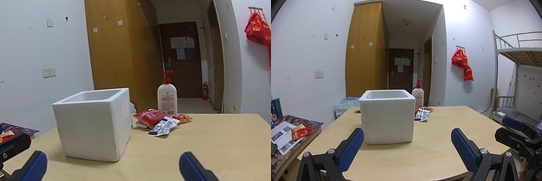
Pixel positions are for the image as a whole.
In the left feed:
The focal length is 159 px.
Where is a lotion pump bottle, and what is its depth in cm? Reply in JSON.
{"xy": [167, 99], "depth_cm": 61.2}
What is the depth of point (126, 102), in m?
0.468
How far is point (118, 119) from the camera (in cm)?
38.7
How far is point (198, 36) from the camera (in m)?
3.390
